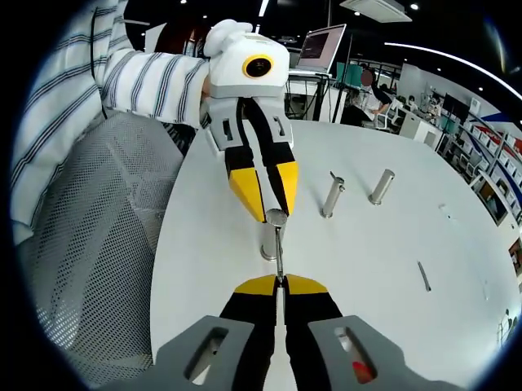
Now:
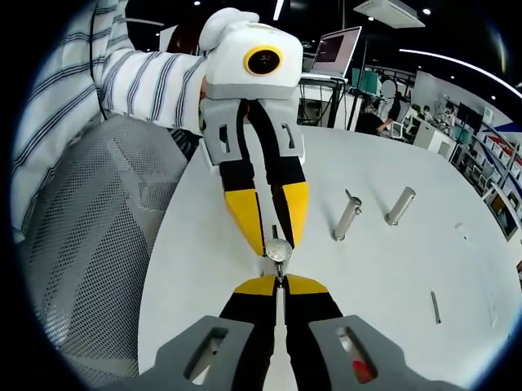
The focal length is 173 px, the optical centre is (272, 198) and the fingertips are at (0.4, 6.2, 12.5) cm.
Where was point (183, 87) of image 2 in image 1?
[185, 87]
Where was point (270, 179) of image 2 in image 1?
[265, 162]
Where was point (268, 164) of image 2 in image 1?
[263, 150]
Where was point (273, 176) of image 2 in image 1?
[268, 159]
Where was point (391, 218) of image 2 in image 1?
[374, 198]
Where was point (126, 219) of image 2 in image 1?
[130, 214]
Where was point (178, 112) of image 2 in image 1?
[180, 108]
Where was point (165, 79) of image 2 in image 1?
[168, 79]
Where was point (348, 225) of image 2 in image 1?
[334, 202]
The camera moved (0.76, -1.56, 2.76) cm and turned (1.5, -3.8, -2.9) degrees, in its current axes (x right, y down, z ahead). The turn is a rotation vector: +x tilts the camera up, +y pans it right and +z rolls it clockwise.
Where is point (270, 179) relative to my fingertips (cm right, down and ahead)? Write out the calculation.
Match in image 1: (265, 162)
Lens distortion: too large to triangulate
Depth ≈ 13.6 cm
Right of the camera = (x - centre x) · depth / focal length = (270 - 272) · 13.6 / 173 = -0.2 cm
Down from the camera = (y - centre y) · depth / focal length = (179 - 198) · 13.6 / 173 = -1.5 cm
From the fingertips = (right, down, depth) - fingertips = (-0.2, -1.5, 13.6) - (0.4, 6.2, 12.5) = (-0.6, -7.7, 1.1) cm
Would closing now pinch that exact spot? no
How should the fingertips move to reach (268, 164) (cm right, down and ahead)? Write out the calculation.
Match in image 1: (263, 150)
Lens distortion: small
With the camera's turn undone = (263, 150) rotated by (-1.5, 3.8, 2.9) degrees = (277, 155)
Shift in x = 277 - 268 = 9 px, too small to triangulate
Depth ≈ 13.8 cm
Right of the camera = (x - centre x) · depth / focal length = (268 - 272) · 13.8 / 173 = -0.3 cm
Down from the camera = (y - centre y) · depth / focal length = (164 - 198) · 13.8 / 173 = -2.7 cm
From the fingertips = (right, down, depth) - fingertips = (-0.3, -2.7, 13.8) - (0.4, 6.2, 12.5) = (-0.7, -8.9, 1.3) cm
Would closing now pinch that exact spot? no
